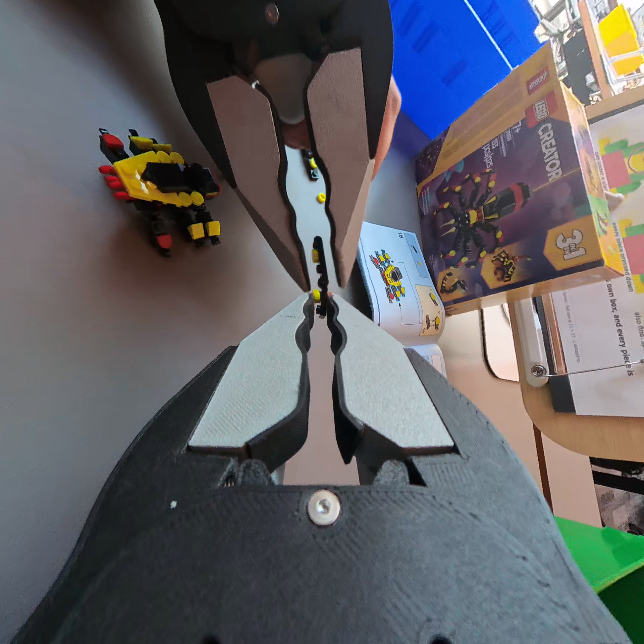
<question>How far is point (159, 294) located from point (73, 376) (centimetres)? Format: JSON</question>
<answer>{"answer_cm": 5.9}</answer>
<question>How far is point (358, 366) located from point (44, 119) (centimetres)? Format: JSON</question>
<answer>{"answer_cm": 22.0}</answer>
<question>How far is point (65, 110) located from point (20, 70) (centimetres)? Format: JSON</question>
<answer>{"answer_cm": 2.5}</answer>
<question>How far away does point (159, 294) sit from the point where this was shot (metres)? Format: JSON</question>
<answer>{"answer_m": 0.166}</answer>
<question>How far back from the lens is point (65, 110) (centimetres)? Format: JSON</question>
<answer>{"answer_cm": 15.8}</answer>
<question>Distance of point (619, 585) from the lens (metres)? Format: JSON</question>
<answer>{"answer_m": 0.312}</answer>
